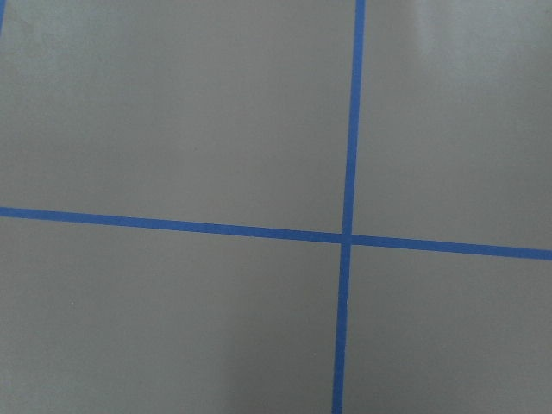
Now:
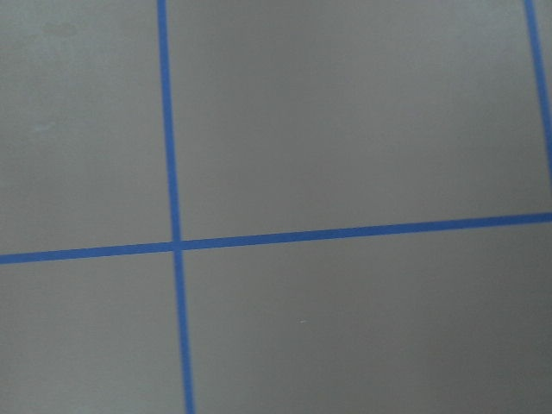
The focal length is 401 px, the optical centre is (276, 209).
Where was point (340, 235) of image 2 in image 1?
[129, 224]
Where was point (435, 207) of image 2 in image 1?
[226, 210]
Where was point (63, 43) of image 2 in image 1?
out of view
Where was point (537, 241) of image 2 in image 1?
[320, 261]
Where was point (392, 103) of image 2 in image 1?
[204, 102]
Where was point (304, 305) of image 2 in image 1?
[81, 287]
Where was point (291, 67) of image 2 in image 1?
[115, 52]
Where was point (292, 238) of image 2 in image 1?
[82, 219]
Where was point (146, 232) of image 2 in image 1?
out of view
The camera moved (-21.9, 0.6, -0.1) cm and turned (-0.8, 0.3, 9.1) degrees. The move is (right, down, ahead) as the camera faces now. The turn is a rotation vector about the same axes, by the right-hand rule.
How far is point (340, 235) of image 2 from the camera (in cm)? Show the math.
Same point in image 1: (129, 224)
Lens distortion: small
With the camera's turn undone = (129, 224) rotated by (0.8, -0.3, -9.1) degrees = (131, 242)
Shift in x = 131 - 340 = -209 px
Pixels from centre = 131 - 276 = -145 px
Depth = (focal length * move right - pixels from centre * move ahead) / shift = (401 * (-21.9) - (-145) * (-0.1)) / (-209) = (-8781.9 - 14.5) / (-209) = -8796.4 / (-209) = 42.1 cm
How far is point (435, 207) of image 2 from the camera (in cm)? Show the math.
Same point in image 1: (226, 210)
Lens distortion: small
With the camera's turn undone = (226, 210) rotated by (0.8, -0.3, -9.1) degrees = (224, 212)
Shift in x = 224 - 435 = -211 px
Pixels from centre = 224 - 276 = -52 px
Depth = (focal length * move right - pixels from centre * move ahead) / shift = (401 * (-21.9) - (-52) * (-0.1)) / (-211) = (-8781.9 - 5.2) / (-211) = -8787.1 / (-211) = 41.6 cm
